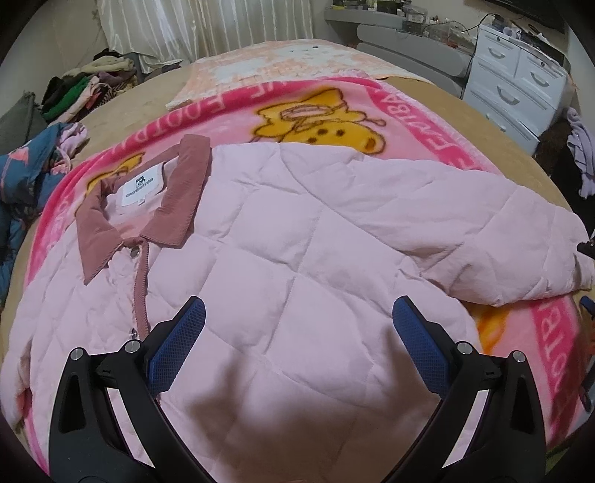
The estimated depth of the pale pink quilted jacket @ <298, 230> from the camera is 19.0cm.
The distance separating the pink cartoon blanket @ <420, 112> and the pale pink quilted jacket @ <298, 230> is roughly 36.6cm.
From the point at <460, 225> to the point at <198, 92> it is 70.9cm.
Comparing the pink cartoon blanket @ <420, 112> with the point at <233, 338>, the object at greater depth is the pink cartoon blanket @ <420, 112>.
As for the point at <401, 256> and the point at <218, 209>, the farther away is the point at <218, 209>.
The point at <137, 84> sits 140.6cm from the camera.
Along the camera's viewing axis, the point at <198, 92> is 53.5cm out.
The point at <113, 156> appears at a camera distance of 34.7cm.
